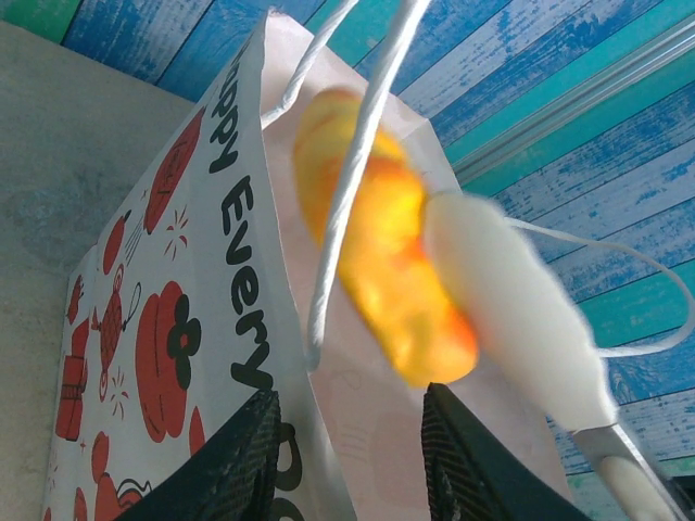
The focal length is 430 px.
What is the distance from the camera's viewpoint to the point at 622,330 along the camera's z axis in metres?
0.643

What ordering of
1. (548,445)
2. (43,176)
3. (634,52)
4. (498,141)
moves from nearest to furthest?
(548,445), (43,176), (634,52), (498,141)

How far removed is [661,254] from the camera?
62.6 centimetres

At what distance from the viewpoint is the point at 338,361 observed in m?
0.251

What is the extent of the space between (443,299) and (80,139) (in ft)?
1.236

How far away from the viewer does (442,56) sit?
1.893 ft

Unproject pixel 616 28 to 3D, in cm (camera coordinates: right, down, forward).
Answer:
(39.0, -33.9, 61.2)

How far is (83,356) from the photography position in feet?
0.795

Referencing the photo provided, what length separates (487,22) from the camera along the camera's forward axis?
21.31 inches

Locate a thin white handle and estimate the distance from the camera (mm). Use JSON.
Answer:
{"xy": [353, 174], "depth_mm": 105}

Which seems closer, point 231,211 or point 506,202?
point 231,211

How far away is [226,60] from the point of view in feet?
1.599

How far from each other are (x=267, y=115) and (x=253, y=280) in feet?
0.180

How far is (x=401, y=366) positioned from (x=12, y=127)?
0.373 m

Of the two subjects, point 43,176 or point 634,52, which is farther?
point 634,52

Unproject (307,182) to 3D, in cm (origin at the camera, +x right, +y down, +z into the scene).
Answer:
(-1.4, -2.6, 14.1)

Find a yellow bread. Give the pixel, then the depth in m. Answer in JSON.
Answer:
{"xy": [380, 250], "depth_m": 0.135}

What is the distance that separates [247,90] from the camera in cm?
14.2

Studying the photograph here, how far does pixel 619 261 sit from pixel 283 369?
0.709m
